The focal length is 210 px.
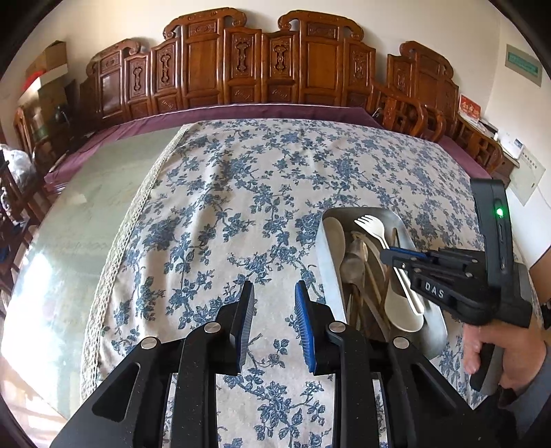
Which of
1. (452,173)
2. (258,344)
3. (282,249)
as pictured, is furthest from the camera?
(452,173)

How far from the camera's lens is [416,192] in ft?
1.294

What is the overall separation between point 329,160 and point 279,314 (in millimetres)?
354

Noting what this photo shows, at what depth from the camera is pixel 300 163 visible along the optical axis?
42.8cm

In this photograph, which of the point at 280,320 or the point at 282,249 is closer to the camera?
the point at 280,320

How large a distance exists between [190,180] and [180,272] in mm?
207

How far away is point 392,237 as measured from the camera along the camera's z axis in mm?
277

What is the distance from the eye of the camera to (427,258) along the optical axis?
18.0 cm

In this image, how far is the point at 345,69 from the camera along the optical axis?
93.6 cm

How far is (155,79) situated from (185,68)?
215 mm

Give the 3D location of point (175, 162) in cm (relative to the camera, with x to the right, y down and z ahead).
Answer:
(-23.1, -16.7, 43.0)

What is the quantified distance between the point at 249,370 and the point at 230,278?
4.55 inches

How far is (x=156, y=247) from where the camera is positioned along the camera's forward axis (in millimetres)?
276

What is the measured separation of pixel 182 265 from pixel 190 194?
151 millimetres

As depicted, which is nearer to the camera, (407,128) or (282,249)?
(282,249)

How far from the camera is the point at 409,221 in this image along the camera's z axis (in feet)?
1.098

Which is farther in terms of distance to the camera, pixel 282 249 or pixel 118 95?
pixel 118 95

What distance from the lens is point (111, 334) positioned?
0.621 ft

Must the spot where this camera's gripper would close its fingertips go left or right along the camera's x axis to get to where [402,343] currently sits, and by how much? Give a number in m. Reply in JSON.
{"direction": "right", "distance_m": 0.050}

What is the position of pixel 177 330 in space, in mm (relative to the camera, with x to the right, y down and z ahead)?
(-114, 111, 209)

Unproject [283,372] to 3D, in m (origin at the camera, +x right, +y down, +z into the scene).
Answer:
(0.009, 0.143, 0.186)

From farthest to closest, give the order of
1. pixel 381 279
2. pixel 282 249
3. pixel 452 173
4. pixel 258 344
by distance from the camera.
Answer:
pixel 452 173, pixel 282 249, pixel 381 279, pixel 258 344

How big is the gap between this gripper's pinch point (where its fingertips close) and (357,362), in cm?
7.8

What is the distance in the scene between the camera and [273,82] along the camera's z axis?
100.2 cm

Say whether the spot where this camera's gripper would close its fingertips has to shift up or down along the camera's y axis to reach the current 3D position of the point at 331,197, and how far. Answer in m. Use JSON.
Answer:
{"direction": "up", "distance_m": 0.100}

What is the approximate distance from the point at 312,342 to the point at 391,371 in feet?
0.112

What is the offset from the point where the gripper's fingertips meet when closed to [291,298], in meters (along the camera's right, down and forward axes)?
(0.020, 0.041, 0.113)
